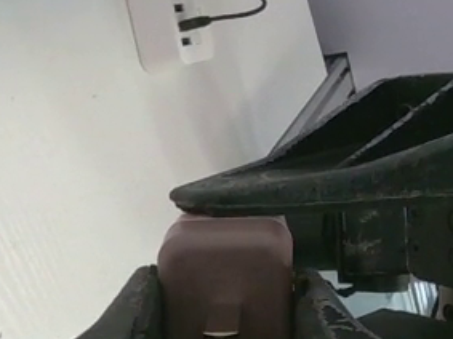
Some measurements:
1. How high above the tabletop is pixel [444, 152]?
243 mm
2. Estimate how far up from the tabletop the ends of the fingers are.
199 mm
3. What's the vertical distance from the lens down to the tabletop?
274 mm
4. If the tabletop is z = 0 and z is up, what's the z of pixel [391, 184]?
232 mm
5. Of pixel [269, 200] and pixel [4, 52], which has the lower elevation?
pixel [4, 52]
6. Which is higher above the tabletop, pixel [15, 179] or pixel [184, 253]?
pixel [184, 253]
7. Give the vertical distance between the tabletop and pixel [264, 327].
212 mm
